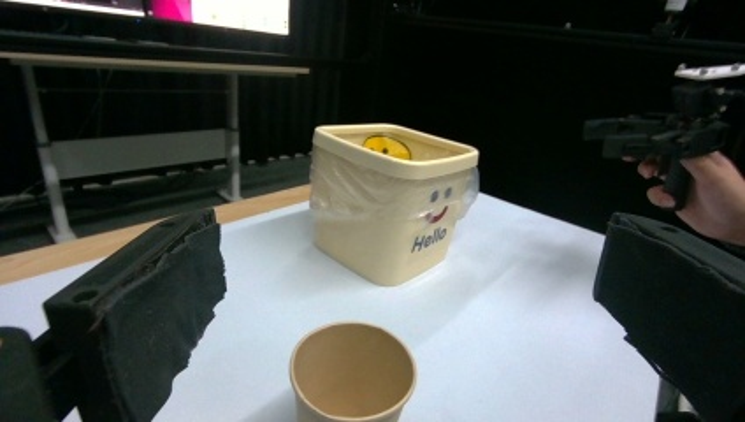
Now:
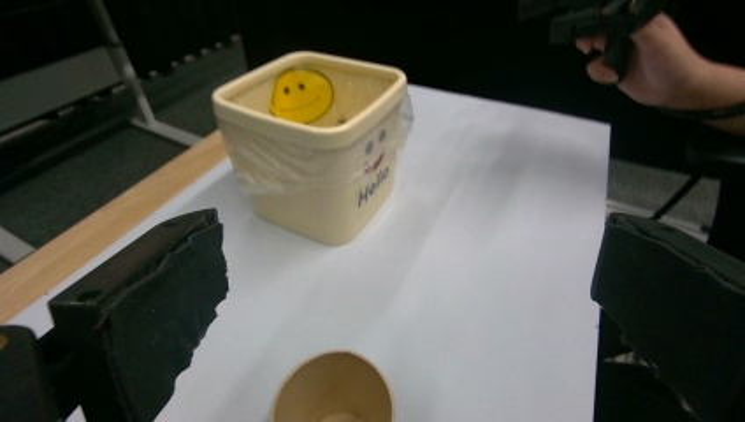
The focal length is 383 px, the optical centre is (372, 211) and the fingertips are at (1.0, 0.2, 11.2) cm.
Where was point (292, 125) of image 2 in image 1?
[375, 154]
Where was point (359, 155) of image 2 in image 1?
[425, 198]
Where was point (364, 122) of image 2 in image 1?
[436, 166]
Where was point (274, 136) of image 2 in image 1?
[357, 162]
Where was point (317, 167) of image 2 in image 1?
[385, 196]
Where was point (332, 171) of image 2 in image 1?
[398, 202]
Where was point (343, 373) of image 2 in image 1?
[368, 357]
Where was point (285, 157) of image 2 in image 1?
[360, 183]
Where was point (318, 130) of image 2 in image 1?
[397, 160]
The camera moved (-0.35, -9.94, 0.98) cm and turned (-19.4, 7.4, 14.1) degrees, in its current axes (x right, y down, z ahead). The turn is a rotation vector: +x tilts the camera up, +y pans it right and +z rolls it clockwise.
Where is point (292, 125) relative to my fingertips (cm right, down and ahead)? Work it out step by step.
In image 1: (375, 154)
Lens distortion: small
Corrected for the turn = (375, 154) rotated by (19.4, -7.4, -14.1) degrees = (289, 16)
Disparity in y = 16 - 125 = -109 px
Pixels from centre = 16 - 211 = -195 px
Depth = (focal length * move down - pixels from centre * move ahead) / disparity = (383 * (-9.94) - (-195) * 0.98) / (-109) = (-3807.02 - (-191.1)) / (-109) = -3615.92 / (-109) = 33.2 cm
Right of the camera = (x - centre x) * depth / focal length = (292 - 372) * 33.2 / 383 = -6.9 cm
Down from the camera = (y - centre y) * depth / focal length = (125 - 211) * 33.2 / 383 = -7.5 cm
From the fingertips = (right, down, depth) - fingertips = (-6.9, -7.5, 33.2) - (1.0, 0.2, 11.2) = (-7.9, -7.7, 22.0) cm
If I closed now, would that point be between the fingertips? no
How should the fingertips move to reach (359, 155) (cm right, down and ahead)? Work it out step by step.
In image 1: (425, 198)
Lens distortion: small
Corrected for the turn = (425, 198) rotated by (19.4, -7.4, -14.1) degrees = (355, 56)
Disparity in y = 56 - 155 = -99 px
Pixels from centre = 56 - 211 = -155 px
Depth = (focal length * move down - pixels from centre * move ahead) / disparity = (383 * (-9.94) - (-155) * 0.98) / (-99) = (-3807.02 - (-151.9)) / (-99) = -3655.12 / (-99) = 36.9 cm
Right of the camera = (x - centre x) * depth / focal length = (359 - 372) * 36.9 / 383 = -1.3 cm
Down from the camera = (y - centre y) * depth / focal length = (155 - 211) * 36.9 / 383 = -5.4 cm
From the fingertips = (right, down, depth) - fingertips = (-1.3, -5.4, 36.9) - (1.0, 0.2, 11.2) = (-2.3, -5.6, 25.7) cm
If I closed now, would that point be between the fingertips? no
